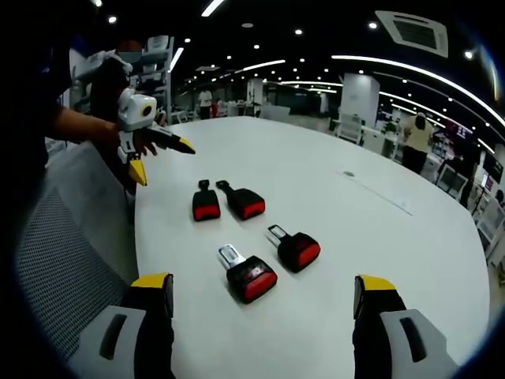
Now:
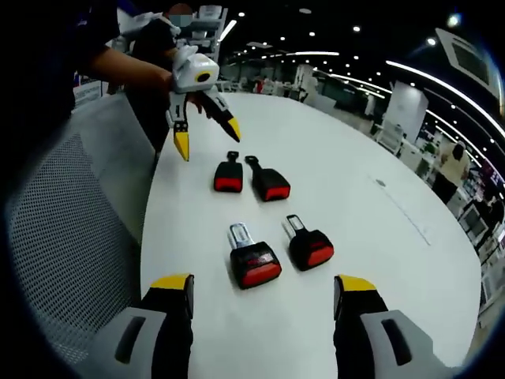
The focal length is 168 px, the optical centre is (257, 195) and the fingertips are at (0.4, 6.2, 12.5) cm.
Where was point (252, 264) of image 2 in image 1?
[248, 278]
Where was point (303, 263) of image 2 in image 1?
[295, 265]
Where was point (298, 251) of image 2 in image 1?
[287, 256]
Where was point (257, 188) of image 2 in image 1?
[234, 209]
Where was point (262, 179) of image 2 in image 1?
[236, 200]
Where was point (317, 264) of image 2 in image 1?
[308, 263]
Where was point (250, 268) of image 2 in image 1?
[248, 282]
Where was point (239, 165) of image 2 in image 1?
[212, 192]
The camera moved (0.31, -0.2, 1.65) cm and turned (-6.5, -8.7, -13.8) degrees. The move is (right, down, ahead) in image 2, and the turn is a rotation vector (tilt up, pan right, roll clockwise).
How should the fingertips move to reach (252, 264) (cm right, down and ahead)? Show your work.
Match in image 1: (248, 278)
Lens distortion: too large to triangulate
Depth by eye ~ 17.2 cm
Right of the camera ~ -0.6 cm
Down from the camera ~ 7.4 cm
From the fingertips = (right, down, depth) - fingertips = (-0.6, 7.4, 17.2) - (0.4, 6.2, 12.5) = (-1.0, 1.2, 4.7) cm
Between the fingers? no
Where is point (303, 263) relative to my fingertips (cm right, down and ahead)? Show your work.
Match in image 1: (295, 265)
Lens distortion: small
Corrected for the turn = (295, 265) rotated by (6.5, 8.7, 13.8) degrees = (305, 256)
Parallax in y = 256 - 263 = -7 px, too small to triangulate
Depth by eye ~ 19.6 cm
Right of the camera ~ 5.8 cm
Down from the camera ~ 8.6 cm
From the fingertips = (right, down, depth) - fingertips = (5.8, 8.6, 19.6) - (0.4, 6.2, 12.5) = (5.4, 2.4, 7.1) cm
Between the fingers? no
